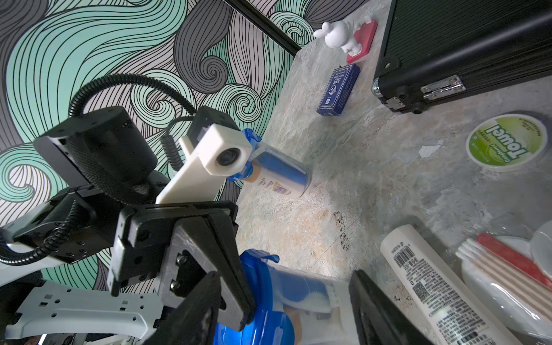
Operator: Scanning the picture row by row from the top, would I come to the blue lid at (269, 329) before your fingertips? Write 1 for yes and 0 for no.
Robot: 0.
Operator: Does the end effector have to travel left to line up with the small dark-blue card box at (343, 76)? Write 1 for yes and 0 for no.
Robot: 0
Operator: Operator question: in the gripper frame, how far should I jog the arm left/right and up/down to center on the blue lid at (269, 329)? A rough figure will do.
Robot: 8 mm left, 55 mm down.
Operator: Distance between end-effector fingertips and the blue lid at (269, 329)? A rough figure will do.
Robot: 56 mm.
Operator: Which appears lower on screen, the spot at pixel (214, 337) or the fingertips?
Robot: The spot at pixel (214, 337).
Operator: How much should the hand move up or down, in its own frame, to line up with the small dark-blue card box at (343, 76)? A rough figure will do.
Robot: 73 mm up.
